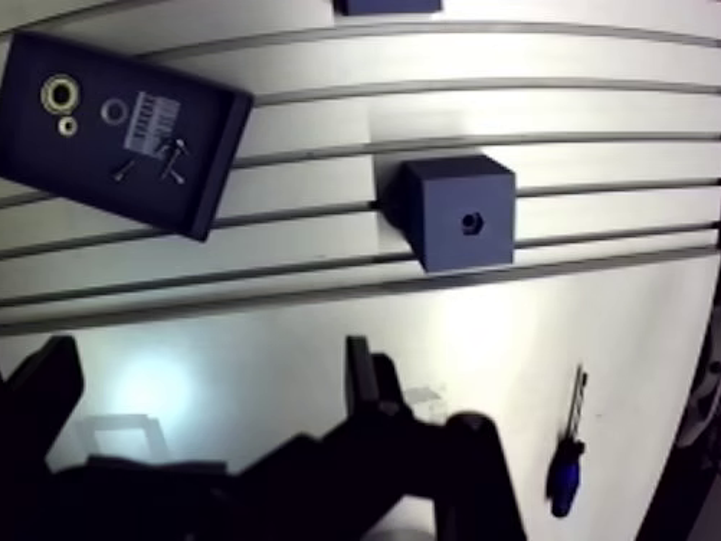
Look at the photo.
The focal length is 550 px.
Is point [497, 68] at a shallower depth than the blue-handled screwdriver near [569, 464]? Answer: Yes.
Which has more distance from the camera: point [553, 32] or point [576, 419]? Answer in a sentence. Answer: Comparing point [576, 419] with point [553, 32], the object at greater depth is point [576, 419].
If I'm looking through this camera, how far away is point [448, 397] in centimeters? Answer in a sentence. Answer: The distance from the camera to point [448, 397] is 55.5 cm.
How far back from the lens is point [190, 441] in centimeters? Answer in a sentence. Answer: The distance between the lens and point [190, 441] is 53.6 cm.
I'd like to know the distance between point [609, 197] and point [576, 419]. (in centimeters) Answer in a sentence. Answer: Measured point to point, point [609, 197] and point [576, 419] are 25.1 cm apart.
